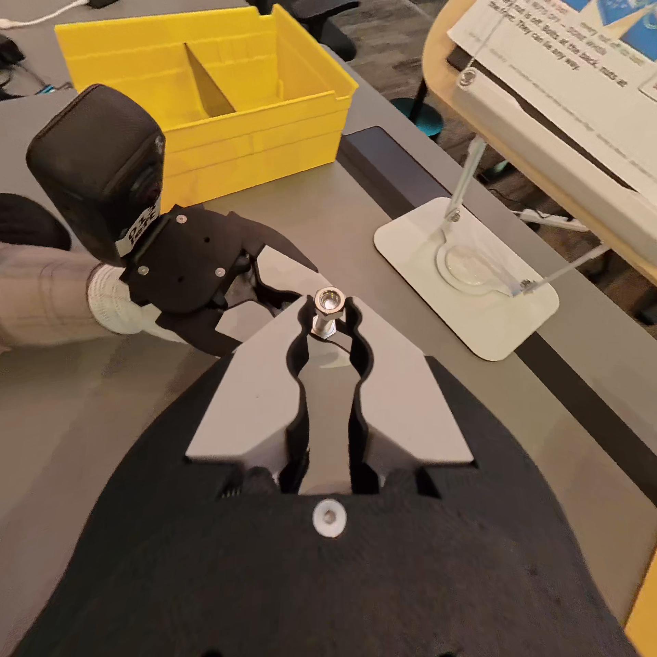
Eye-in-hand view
What's the range from the camera to the yellow bin at pixel (x=213, y=106)? A rough figure will do.
0.39 m
Along the viewing direction, how far away is point (x=357, y=243)? A rough figure will do.
0.37 m
Give the depth of point (x=455, y=348) relative to the camera. A rough figure will do.
0.32 m
Would you say point (x=369, y=168) is behind point (x=590, y=542), depth-wise, from the camera's view? Answer yes or no.
Yes
Need depth of point (x=407, y=58) from the camera. A rough figure will do.
2.03 m
Looking at this photo, what's the depth of point (x=461, y=91)? A rough figure will do.
0.22 m
Measure the straight-line distance from point (x=369, y=168) to the yellow bin at pixel (x=213, y=106). A rough figure will do.
0.24 m
